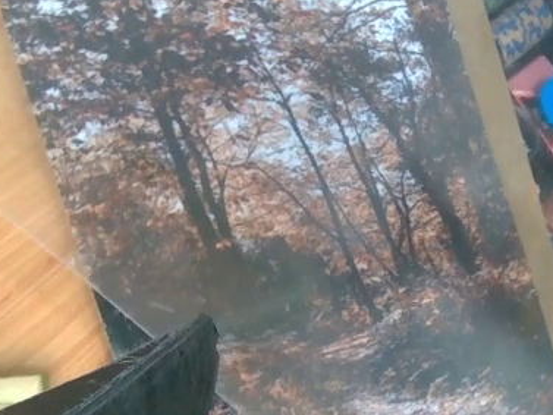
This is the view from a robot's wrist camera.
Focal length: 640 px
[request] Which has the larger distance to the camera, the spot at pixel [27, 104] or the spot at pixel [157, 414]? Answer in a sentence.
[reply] That would be the spot at pixel [27, 104].
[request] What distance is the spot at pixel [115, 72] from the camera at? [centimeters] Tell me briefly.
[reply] About 45.7 cm.
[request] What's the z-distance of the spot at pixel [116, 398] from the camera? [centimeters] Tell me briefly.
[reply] 10.0 cm.
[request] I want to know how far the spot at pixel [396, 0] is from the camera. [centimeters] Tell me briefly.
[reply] Roughly 47.6 cm from the viewpoint.
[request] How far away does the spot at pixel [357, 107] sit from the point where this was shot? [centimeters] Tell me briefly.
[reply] Roughly 46.5 cm from the viewpoint.
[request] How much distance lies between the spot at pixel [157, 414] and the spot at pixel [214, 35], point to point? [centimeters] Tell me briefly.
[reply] Around 38.2 cm, point to point.
